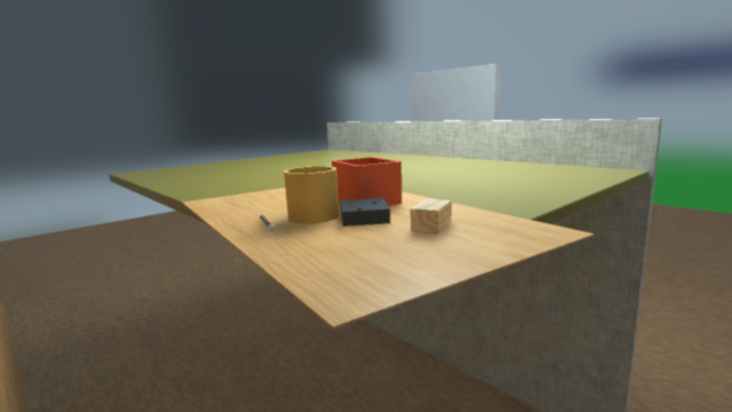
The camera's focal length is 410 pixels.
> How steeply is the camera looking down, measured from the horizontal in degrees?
13
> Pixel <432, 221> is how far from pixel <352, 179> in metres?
0.217
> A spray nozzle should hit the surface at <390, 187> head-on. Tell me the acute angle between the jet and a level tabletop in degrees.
0
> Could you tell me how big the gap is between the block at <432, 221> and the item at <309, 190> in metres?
0.146
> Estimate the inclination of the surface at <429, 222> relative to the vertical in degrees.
0
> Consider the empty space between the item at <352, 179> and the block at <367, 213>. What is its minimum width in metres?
0.013
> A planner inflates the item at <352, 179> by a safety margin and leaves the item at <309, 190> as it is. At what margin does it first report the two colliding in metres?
0.041
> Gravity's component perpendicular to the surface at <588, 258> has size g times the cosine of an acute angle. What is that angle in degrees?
90
